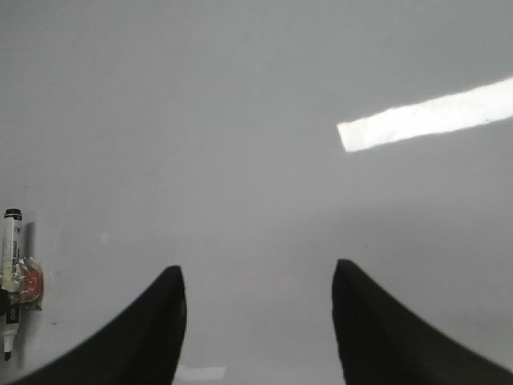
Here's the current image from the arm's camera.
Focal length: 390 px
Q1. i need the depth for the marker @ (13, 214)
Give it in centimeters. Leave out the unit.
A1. 40.2

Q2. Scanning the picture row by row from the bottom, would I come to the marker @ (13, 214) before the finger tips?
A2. no

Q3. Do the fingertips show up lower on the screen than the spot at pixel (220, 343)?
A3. no

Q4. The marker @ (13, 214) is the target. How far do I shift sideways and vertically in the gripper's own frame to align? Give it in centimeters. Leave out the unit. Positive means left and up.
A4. [24.7, -9.9]

